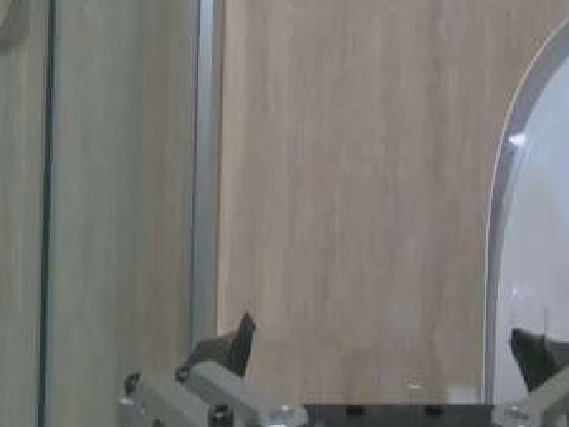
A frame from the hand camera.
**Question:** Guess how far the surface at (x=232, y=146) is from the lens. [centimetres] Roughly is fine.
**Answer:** 89 cm

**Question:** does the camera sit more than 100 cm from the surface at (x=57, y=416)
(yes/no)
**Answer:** no

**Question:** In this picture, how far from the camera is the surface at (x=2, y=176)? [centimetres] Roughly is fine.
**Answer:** 46 cm

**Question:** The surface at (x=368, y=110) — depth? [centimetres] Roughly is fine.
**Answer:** 85 cm

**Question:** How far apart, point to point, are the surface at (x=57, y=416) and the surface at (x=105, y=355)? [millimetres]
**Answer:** 102 mm

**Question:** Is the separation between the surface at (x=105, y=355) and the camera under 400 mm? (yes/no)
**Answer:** no

